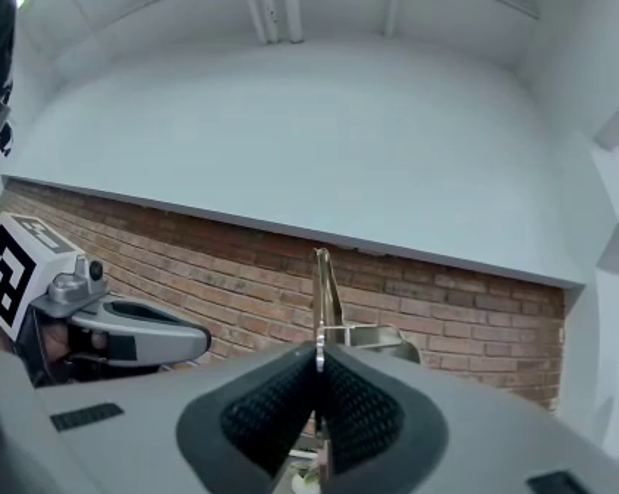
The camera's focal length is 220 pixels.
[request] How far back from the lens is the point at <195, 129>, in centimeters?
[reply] Approx. 95.1 cm
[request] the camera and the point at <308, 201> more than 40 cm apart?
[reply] Yes
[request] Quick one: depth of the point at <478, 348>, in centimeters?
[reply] Approx. 66.0 cm
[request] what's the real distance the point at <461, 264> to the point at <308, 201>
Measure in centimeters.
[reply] Approx. 58.7 cm
